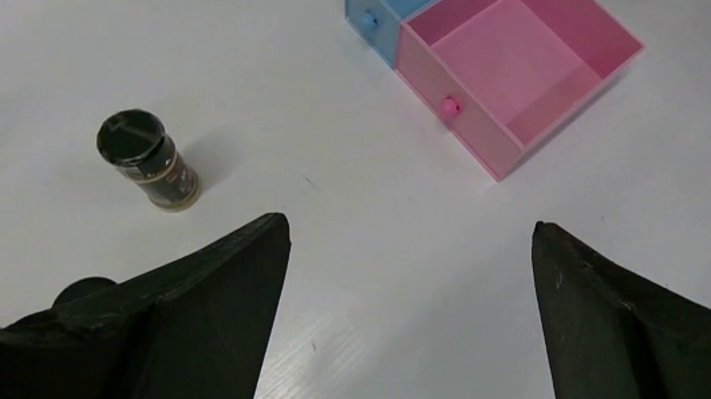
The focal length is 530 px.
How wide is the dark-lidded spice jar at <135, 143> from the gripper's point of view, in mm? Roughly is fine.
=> 39 mm
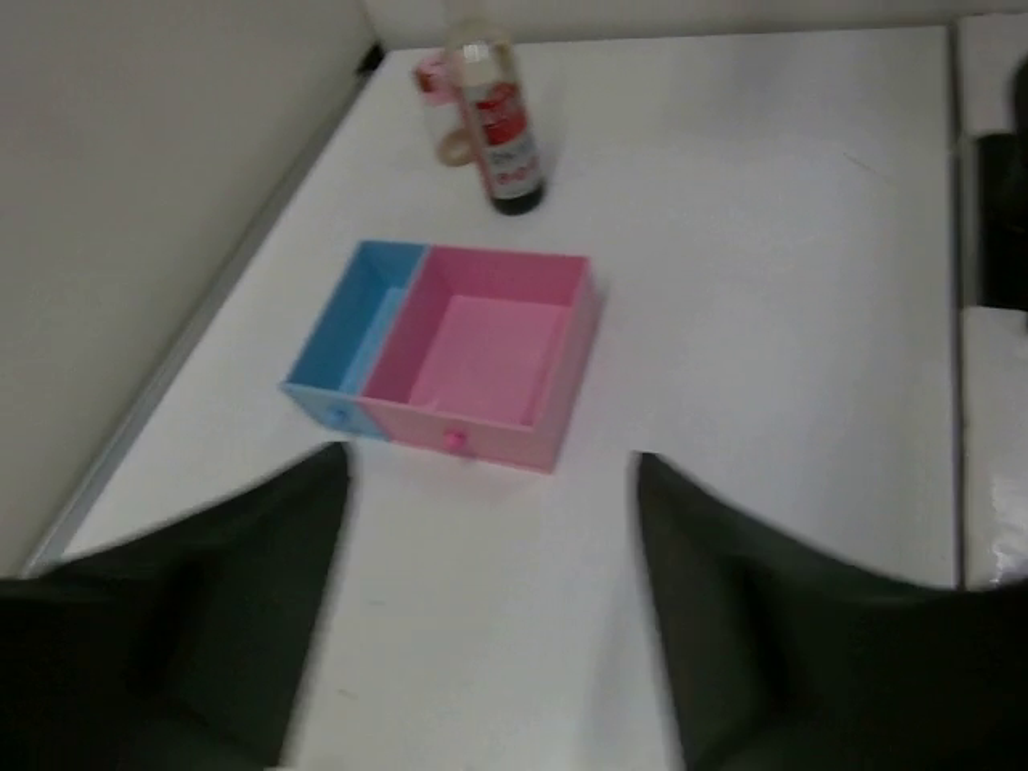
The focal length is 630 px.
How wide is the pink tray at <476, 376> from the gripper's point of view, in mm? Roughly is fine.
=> 164 mm
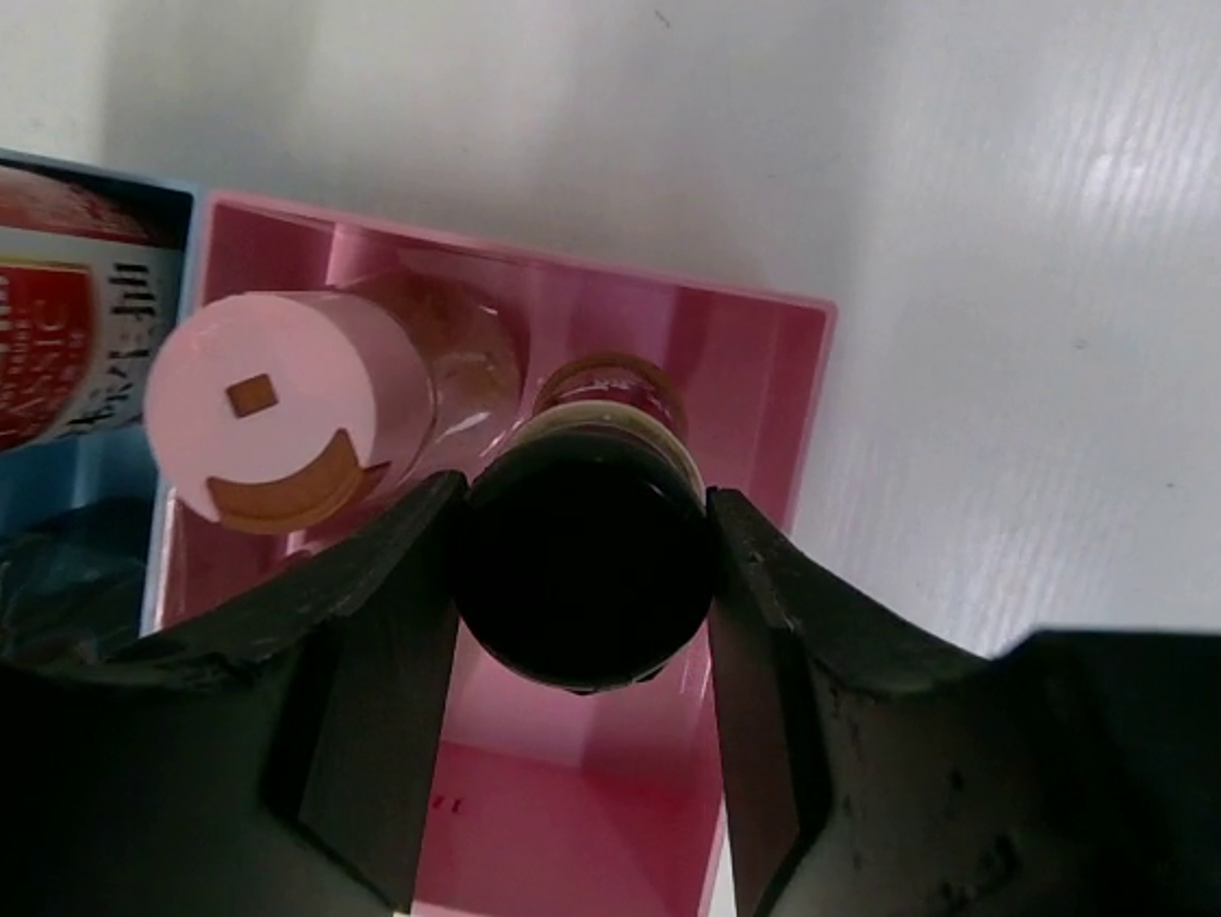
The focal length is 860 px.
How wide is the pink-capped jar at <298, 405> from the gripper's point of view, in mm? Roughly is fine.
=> 43 mm
